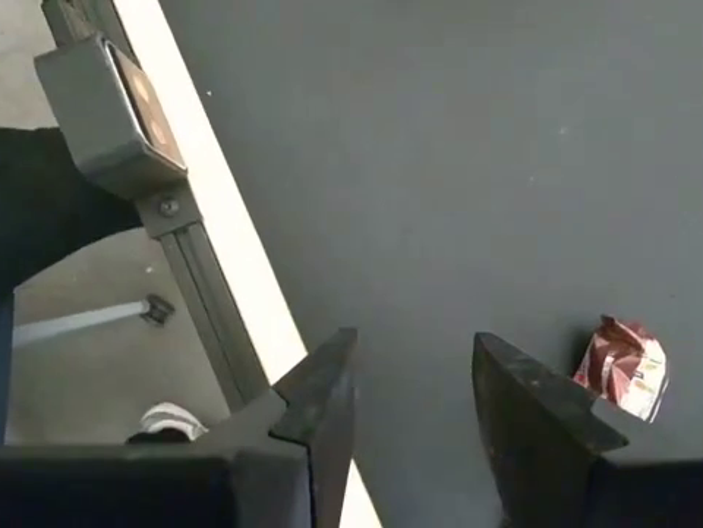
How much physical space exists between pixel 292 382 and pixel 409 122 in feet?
0.562

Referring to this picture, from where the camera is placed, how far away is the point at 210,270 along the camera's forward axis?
20.6 centimetres

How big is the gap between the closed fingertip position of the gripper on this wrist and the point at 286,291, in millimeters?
111

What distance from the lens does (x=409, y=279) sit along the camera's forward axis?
0.215m

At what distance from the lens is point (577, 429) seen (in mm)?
61

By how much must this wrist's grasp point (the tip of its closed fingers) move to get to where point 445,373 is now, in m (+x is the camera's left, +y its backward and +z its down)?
(-0.027, -0.106, 0.031)

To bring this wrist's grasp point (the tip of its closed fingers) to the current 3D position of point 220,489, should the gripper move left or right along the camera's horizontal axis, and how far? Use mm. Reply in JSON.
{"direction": "left", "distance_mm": 25}

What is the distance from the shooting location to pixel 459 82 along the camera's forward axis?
224 millimetres

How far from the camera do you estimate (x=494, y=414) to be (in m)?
0.087

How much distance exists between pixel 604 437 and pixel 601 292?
0.188 m

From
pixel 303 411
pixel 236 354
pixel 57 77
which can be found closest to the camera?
pixel 303 411

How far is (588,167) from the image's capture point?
0.745 feet

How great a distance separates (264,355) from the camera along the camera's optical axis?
20.6 centimetres

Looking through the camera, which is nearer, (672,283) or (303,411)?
(303,411)

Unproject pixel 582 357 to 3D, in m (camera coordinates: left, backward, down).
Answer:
(-0.111, -0.220, 0.045)

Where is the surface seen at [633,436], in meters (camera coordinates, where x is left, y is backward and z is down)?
(-0.036, -0.058, 0.022)

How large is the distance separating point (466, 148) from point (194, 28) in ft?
0.444

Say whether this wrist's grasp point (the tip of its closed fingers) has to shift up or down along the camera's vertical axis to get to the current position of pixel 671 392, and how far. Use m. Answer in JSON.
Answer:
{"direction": "down", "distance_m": 0.044}

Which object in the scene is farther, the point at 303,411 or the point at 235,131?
the point at 235,131

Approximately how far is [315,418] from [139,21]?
0.216 meters

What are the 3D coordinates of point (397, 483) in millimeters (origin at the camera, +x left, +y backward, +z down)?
(-21, -209, 98)

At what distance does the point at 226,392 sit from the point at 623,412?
17.0 cm

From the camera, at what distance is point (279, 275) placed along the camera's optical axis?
211 millimetres

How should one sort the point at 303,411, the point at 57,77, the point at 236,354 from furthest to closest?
the point at 236,354, the point at 57,77, the point at 303,411

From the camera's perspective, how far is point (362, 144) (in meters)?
0.218

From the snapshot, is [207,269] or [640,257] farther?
[640,257]

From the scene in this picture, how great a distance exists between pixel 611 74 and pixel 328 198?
0.157m
